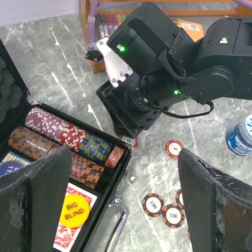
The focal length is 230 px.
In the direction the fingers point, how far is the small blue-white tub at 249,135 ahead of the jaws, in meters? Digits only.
0.183
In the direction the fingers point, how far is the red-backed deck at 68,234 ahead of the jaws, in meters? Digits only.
0.007
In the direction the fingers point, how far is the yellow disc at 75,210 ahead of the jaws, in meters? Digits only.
0.037
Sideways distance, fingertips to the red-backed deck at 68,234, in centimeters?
9.0 to the left
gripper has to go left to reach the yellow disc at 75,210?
Yes.
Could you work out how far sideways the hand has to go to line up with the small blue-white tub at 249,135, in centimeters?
22.4 to the right
